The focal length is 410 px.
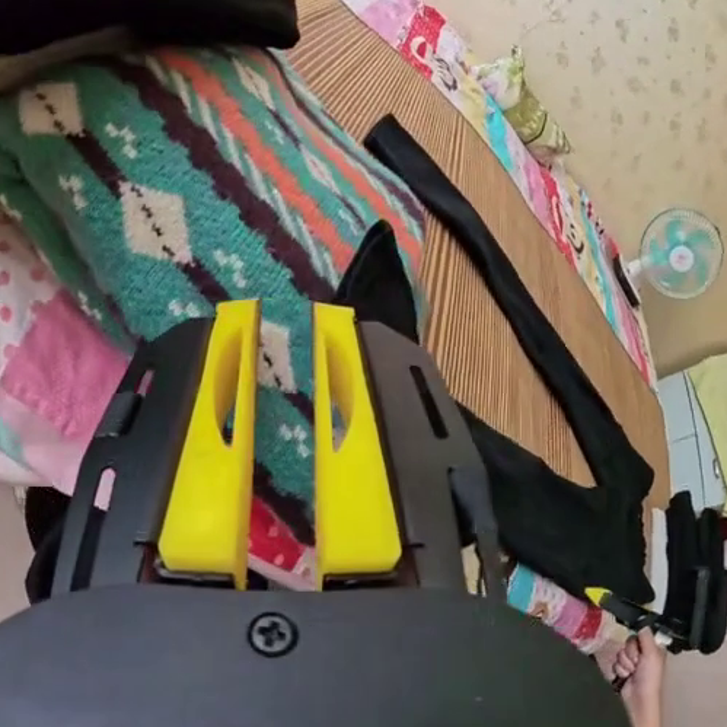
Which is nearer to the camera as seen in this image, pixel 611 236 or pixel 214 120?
pixel 214 120

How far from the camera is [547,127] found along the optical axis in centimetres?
122.5

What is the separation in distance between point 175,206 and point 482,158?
81.8cm

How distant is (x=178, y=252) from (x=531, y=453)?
499 millimetres

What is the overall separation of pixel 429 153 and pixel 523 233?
1.080ft

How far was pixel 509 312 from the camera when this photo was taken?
62.1cm

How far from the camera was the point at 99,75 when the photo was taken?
0.144m

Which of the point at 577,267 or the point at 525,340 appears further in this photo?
the point at 577,267

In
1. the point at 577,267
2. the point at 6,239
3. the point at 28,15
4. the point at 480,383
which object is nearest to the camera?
the point at 28,15

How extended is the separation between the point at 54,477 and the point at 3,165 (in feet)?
0.662

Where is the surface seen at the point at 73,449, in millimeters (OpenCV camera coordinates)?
(-176, 59, 212)

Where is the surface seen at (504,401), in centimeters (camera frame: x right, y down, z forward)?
(19.1, 5.3, 54.6)

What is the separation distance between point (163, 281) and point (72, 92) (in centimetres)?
10.8

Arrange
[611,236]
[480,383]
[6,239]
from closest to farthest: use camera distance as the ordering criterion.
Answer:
[6,239] → [480,383] → [611,236]

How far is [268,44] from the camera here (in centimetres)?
28.3

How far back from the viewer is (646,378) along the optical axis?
4.305ft

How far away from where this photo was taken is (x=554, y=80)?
4.062ft

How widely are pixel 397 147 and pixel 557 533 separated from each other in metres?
0.582

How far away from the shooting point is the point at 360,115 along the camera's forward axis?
1.698 feet

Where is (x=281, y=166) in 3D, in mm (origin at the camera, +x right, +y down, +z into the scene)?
(-49, -124, 237)

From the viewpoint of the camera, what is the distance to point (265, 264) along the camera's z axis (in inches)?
7.91

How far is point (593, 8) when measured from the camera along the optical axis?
97.9 centimetres
